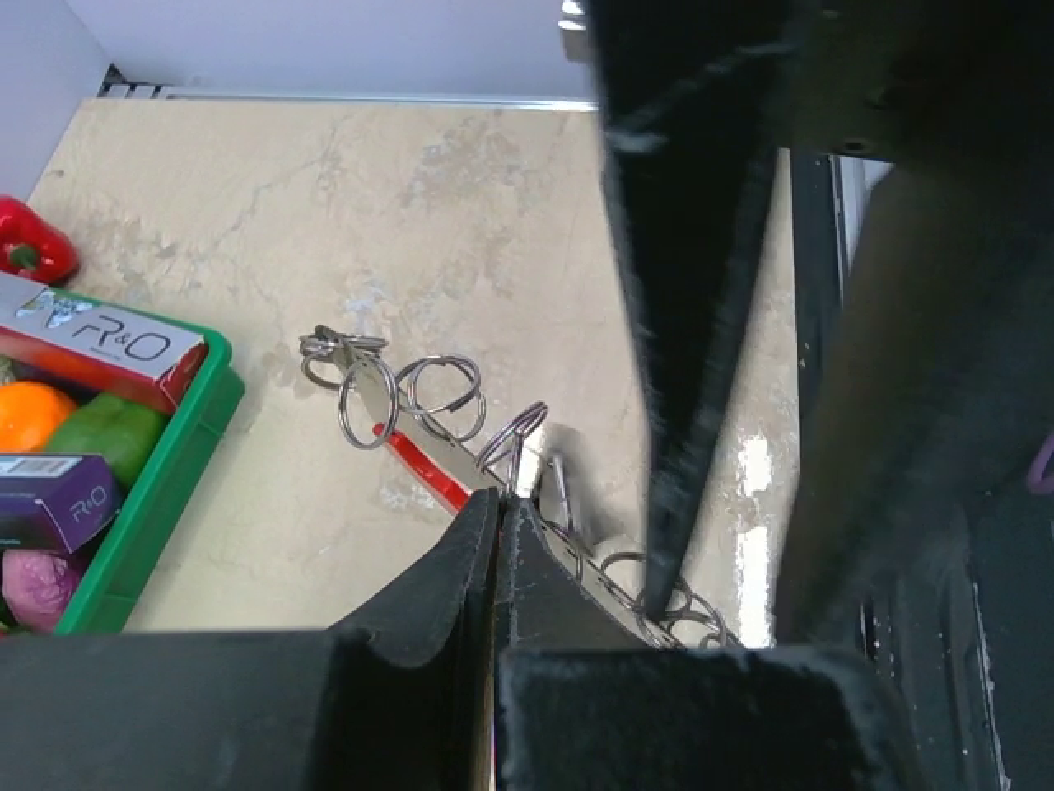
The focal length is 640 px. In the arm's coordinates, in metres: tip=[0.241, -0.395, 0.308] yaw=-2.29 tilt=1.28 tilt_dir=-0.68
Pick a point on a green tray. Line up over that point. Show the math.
Green tray: pixel (125, 559)
Spot straight below the gripper: (571, 629)
Error right in the image ≈ -0.289 m
Error up in the image ≈ 0.040 m
Image right, in the arm's axes = (cos(yaw), sin(yaw)) = (cos(-2.29), sin(-2.29)) = (-0.659, -0.752)
Image up, in the arm's axes = (-sin(yaw), cos(yaw)) = (0.752, -0.659)
Move = error right × image right + error up × image up = -0.289 × (-0.659, -0.752) + 0.040 × (0.752, -0.659) = (0.221, 0.191) m
Goal = tip + move = (0.241, -0.395) + (0.221, 0.191) = (0.462, -0.204) m
Distance to move = √(0.221² + 0.191²) = 0.292 m
Lined up before the move (within 0.02 m)? 0.292 ≥ 0.02, so no
